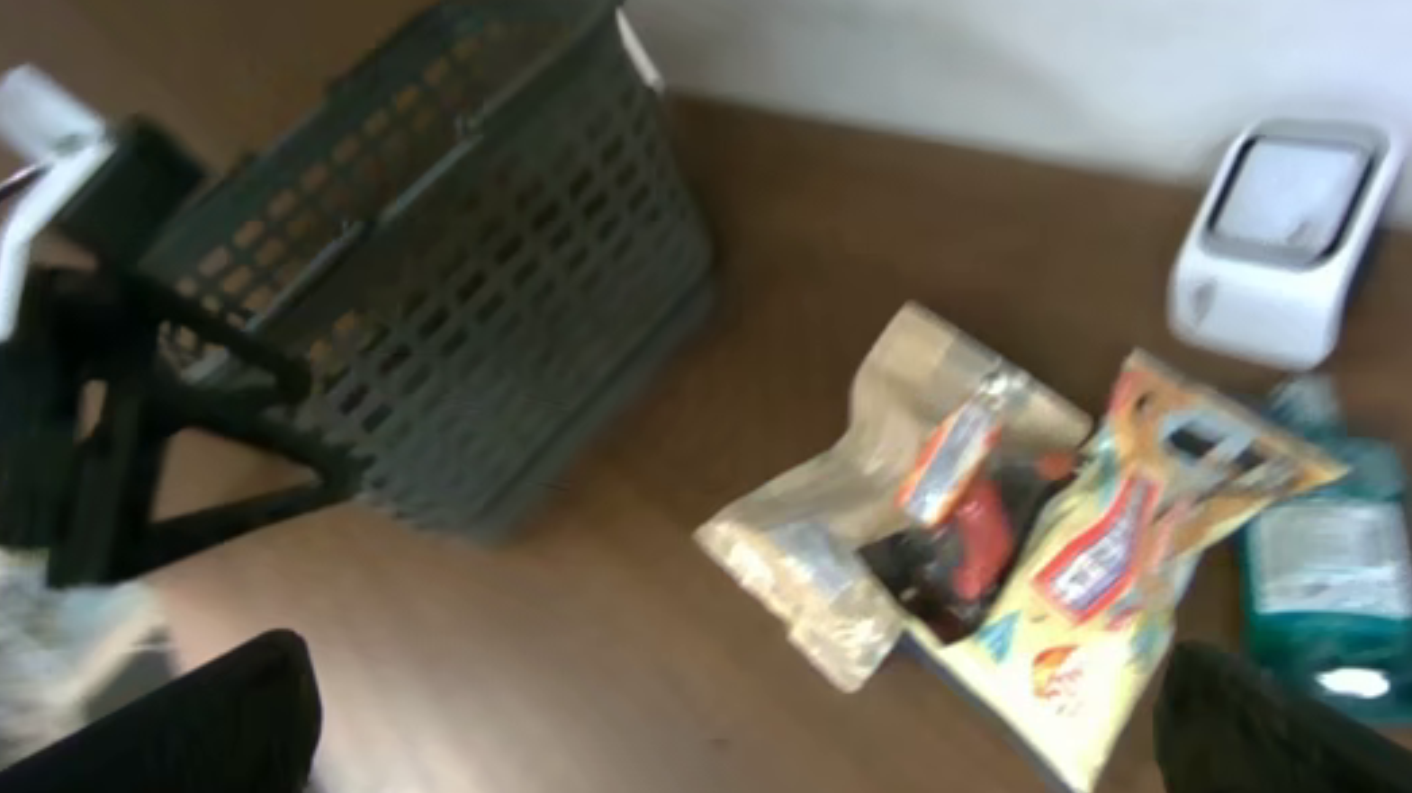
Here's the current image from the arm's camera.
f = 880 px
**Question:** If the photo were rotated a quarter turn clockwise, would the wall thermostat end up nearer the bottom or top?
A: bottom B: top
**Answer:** A

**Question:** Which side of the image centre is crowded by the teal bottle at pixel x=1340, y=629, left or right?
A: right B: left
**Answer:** A

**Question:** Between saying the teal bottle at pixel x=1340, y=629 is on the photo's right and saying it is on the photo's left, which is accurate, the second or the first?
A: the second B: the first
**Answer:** B

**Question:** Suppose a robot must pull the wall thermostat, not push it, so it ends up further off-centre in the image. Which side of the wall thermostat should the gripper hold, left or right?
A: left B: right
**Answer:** B

